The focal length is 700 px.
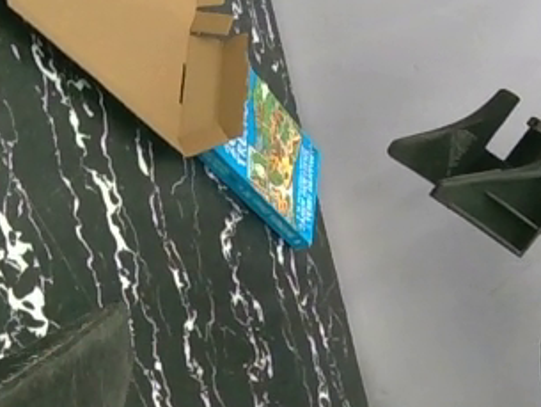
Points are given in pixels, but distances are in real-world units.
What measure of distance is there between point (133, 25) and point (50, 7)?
0.099 m

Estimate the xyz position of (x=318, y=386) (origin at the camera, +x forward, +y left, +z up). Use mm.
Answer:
(759, -53, -202)

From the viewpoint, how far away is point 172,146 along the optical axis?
60.6 centimetres

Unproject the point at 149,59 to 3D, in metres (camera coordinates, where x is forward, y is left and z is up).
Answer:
(0.635, 0.105, 0.126)

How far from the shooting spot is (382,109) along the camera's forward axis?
90.8cm

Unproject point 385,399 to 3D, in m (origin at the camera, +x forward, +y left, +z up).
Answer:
(0.904, -0.153, -0.259)

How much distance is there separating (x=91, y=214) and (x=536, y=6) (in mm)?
595

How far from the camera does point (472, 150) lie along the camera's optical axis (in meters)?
0.573

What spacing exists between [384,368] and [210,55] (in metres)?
0.469

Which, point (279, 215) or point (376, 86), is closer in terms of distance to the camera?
point (279, 215)

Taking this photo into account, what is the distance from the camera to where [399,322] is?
89.8 centimetres

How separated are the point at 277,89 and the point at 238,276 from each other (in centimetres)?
29.0

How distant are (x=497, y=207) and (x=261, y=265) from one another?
292 mm

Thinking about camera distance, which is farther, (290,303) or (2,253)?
(290,303)

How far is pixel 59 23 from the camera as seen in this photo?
1.777 ft

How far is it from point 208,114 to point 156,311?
0.635 ft

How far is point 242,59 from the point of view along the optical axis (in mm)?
679

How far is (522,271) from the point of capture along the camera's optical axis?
2.709 ft

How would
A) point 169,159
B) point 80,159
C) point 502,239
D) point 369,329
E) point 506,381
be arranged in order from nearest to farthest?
point 502,239 < point 80,159 < point 169,159 < point 506,381 < point 369,329

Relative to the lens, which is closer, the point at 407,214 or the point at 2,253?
the point at 2,253

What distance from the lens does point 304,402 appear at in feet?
2.362

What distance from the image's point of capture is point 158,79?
2.096 feet

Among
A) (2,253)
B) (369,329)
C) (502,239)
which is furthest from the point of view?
(369,329)
